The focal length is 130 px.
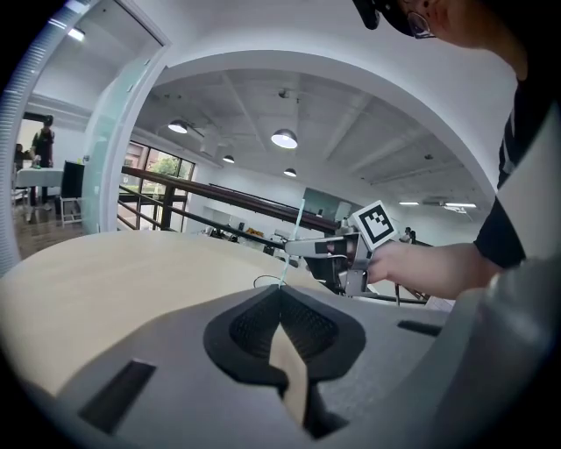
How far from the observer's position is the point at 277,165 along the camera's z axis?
19.976ft

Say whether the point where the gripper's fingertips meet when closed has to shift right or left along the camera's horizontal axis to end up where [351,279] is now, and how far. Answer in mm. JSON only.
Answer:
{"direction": "right", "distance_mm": 116}

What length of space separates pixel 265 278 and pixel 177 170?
6.620 meters

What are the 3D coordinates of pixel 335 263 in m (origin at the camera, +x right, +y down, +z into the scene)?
(0.103, 0.077, 0.229)

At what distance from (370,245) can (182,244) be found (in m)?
0.595

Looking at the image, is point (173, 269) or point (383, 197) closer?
point (173, 269)

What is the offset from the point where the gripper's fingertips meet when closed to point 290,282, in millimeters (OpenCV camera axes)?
(31, 162, 334)

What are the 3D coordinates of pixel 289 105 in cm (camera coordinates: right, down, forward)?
(26.8, -308.4, 281.5)

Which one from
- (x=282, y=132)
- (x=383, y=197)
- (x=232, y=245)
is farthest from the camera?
(x=383, y=197)

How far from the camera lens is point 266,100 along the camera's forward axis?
2727mm

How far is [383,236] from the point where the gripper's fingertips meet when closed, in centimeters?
17.9

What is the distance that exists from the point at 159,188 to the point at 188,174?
1.718 m

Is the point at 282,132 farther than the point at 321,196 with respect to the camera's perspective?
No

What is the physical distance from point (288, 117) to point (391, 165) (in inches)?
157.15

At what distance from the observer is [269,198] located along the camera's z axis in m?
6.566

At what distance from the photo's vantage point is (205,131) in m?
3.272

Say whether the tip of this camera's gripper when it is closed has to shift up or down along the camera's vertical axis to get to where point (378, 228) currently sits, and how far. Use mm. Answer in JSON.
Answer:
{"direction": "up", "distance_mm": 43}

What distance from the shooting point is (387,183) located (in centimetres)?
497.2

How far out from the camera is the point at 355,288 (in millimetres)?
201

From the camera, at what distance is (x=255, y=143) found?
5292mm

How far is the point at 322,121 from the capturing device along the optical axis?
3191 mm

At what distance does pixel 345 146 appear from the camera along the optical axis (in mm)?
4055

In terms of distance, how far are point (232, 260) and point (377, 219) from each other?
47.2 centimetres

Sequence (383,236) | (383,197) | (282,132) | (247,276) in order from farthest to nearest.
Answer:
1. (383,197)
2. (282,132)
3. (247,276)
4. (383,236)

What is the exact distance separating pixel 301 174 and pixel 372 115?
4.017 m

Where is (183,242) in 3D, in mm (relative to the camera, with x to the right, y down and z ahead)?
(-392, 83, 470)

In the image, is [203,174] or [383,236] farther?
[203,174]
